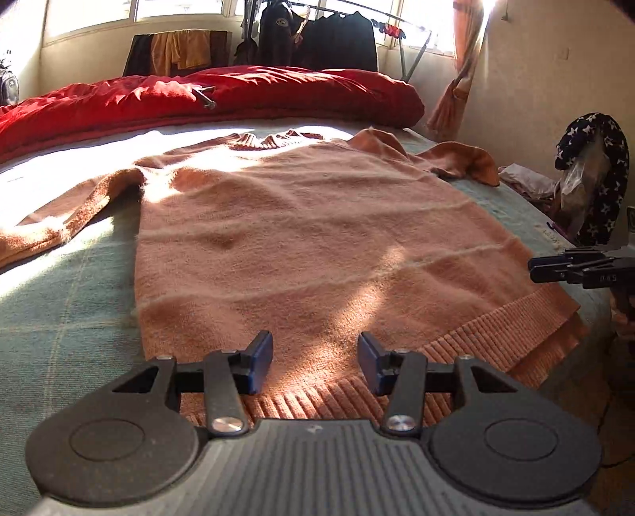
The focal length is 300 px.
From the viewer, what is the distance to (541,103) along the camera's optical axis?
114.8 centimetres

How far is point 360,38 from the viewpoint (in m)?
1.483

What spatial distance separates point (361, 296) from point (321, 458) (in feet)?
0.590

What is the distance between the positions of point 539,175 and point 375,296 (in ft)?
4.869

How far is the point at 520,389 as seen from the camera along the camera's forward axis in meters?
0.065

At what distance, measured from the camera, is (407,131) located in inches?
38.01

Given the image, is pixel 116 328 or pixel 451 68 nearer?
pixel 116 328

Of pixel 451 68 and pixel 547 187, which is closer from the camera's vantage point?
pixel 547 187

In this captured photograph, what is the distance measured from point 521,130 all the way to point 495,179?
1266mm

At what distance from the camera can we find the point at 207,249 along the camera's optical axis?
243 mm

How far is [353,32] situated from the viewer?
148.9cm

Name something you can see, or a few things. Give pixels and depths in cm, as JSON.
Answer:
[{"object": "bed", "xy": [68, 318], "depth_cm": 16.2}, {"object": "ribbed hem", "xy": [496, 330], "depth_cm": 21.3}]

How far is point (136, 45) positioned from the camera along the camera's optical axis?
3.701 ft

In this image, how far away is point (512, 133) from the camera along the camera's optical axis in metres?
1.401

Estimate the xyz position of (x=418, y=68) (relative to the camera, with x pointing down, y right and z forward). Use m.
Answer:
(-1.732, 0.894, 2.024)

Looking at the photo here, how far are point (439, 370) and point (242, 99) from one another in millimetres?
827

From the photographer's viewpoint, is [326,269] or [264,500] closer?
[264,500]

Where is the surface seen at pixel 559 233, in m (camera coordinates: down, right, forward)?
(-0.080, 0.555, 0.499)
